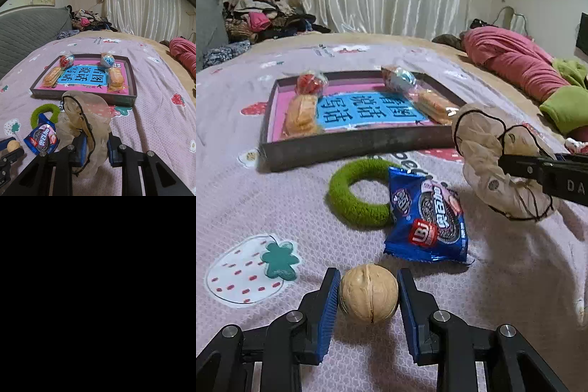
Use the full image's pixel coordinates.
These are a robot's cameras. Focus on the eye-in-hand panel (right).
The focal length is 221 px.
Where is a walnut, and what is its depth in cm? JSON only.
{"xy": [368, 295], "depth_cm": 9.9}
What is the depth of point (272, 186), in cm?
20.0
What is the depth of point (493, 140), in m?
0.154
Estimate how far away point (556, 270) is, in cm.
14.6
